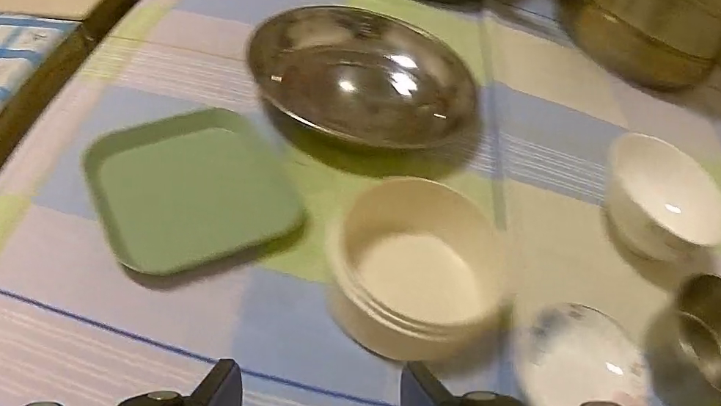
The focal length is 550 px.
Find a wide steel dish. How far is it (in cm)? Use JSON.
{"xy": [361, 78], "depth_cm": 50.4}
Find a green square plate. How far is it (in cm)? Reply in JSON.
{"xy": [188, 191], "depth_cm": 39.3}
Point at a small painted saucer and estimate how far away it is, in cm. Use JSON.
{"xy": [578, 356], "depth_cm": 34.6}
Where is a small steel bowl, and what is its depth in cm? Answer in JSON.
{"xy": [716, 346], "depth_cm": 36.5}
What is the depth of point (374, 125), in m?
0.465
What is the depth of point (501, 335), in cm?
35.9
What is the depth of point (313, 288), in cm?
36.1
